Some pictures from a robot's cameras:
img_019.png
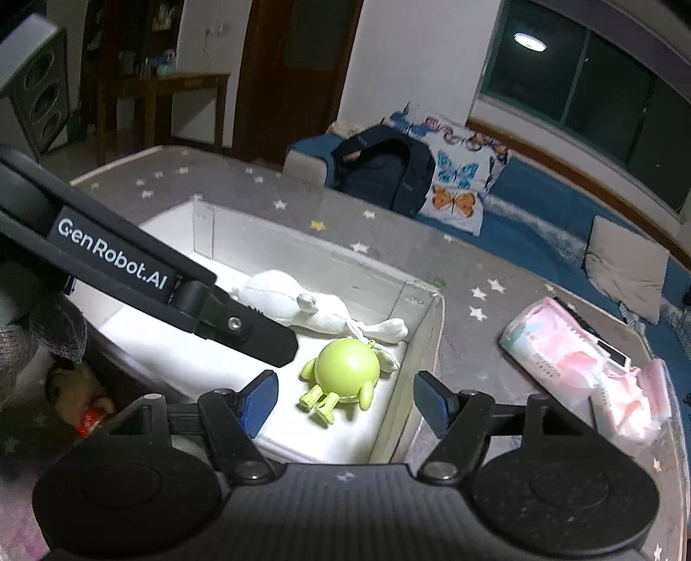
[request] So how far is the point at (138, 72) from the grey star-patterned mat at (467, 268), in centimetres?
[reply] 282.3
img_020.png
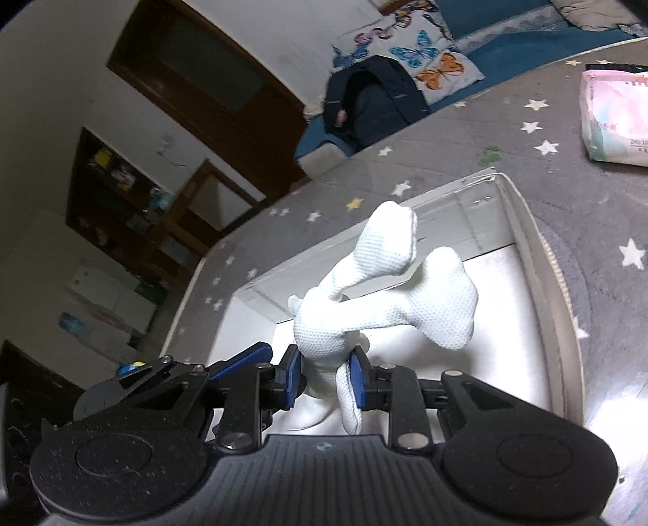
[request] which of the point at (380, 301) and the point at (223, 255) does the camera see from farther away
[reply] point at (223, 255)
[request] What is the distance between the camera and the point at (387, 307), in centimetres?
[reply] 10.7
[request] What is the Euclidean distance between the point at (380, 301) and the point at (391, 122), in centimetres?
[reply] 117.1
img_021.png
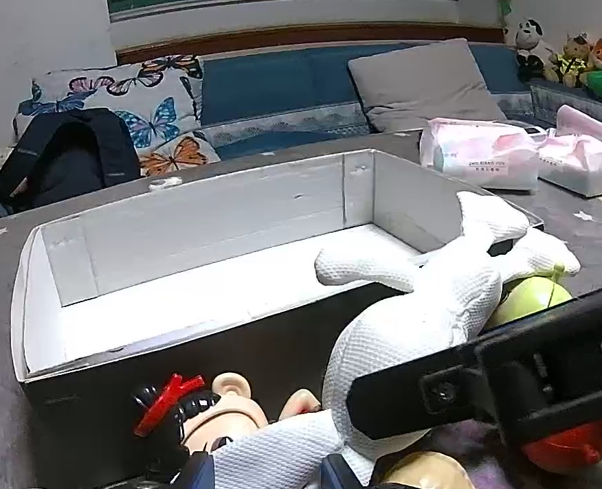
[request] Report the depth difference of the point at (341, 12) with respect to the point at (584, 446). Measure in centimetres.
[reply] 245.3
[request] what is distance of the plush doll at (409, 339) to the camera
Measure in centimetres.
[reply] 16.6
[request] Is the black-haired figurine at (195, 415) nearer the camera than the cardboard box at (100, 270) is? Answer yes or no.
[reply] Yes
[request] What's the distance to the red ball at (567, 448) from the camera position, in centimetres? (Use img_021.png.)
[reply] 17.8
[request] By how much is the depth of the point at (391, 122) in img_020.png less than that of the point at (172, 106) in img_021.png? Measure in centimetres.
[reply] 61.3
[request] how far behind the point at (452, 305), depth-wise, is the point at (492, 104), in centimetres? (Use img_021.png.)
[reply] 192.5
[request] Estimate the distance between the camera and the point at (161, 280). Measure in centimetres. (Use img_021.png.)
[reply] 38.0
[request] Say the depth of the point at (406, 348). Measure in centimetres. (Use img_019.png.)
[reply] 31.2
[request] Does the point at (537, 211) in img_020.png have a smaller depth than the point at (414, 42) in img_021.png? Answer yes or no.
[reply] Yes
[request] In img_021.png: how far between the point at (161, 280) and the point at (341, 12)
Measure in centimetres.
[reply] 263.4
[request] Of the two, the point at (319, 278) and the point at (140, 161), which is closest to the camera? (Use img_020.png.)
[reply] point at (319, 278)
